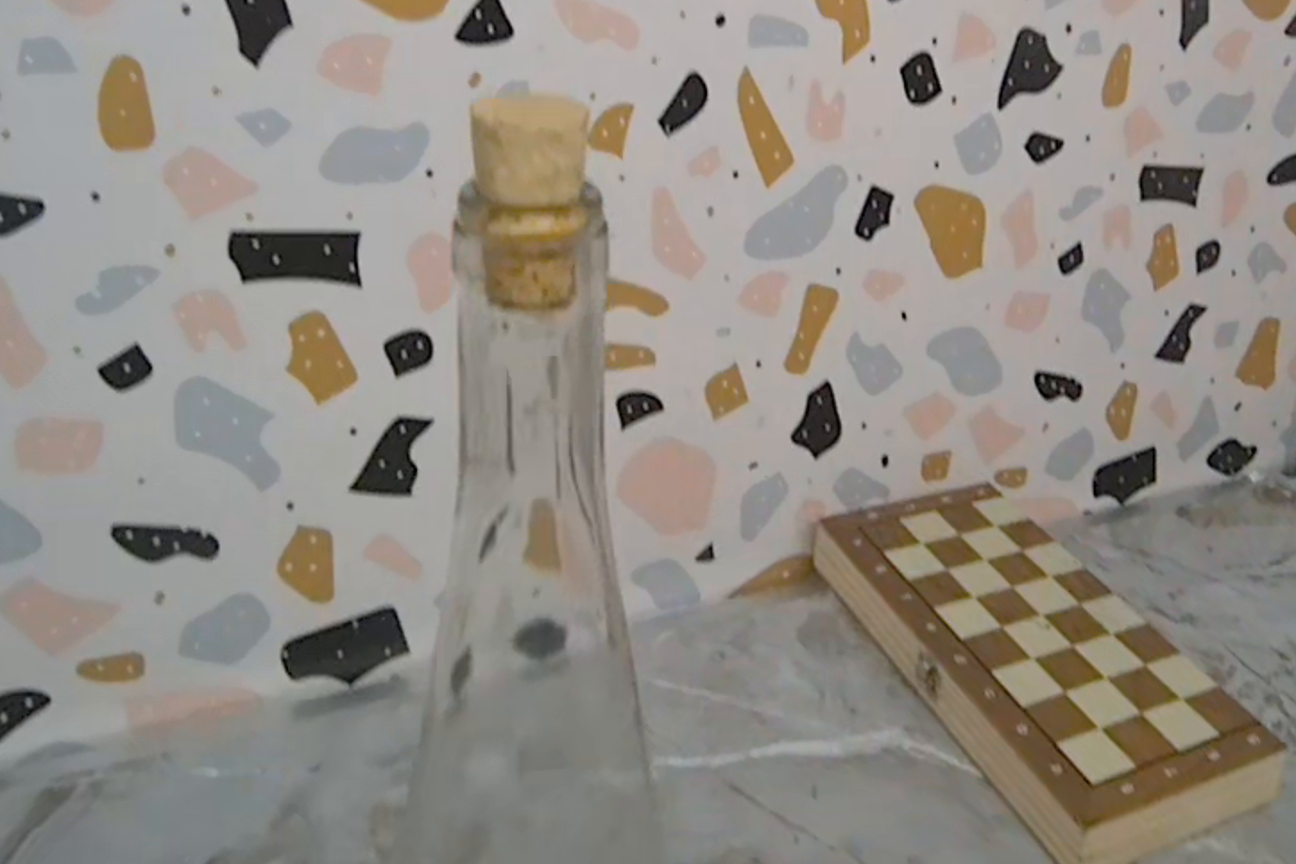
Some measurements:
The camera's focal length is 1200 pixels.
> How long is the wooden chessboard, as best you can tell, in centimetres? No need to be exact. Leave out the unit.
23
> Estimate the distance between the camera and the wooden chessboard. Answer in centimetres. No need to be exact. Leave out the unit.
56
